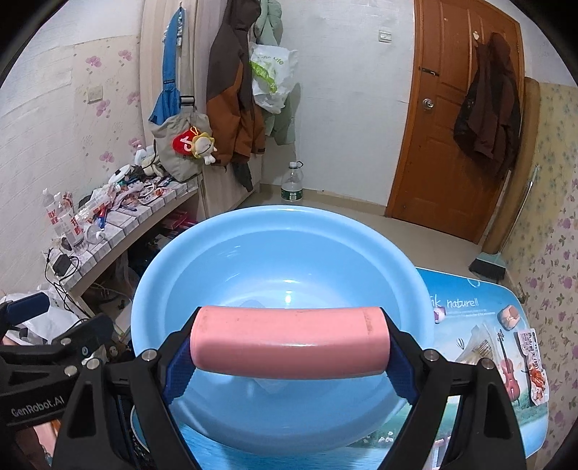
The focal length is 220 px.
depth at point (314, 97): 1216 mm
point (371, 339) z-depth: 84 mm
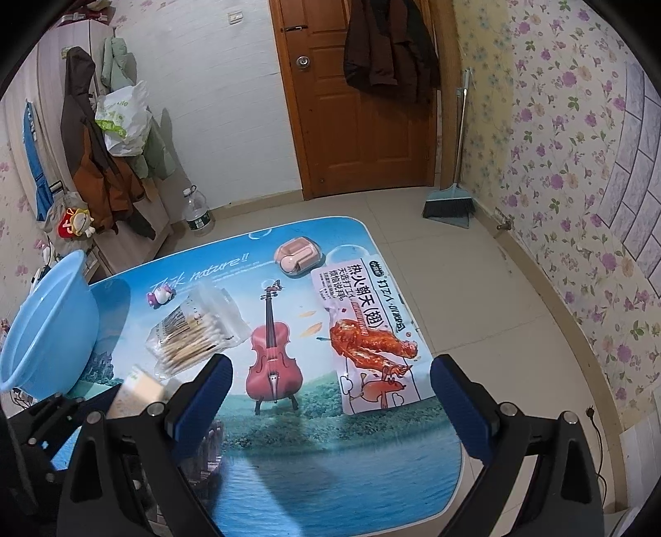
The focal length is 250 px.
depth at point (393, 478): 122 mm
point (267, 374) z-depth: 190 mm
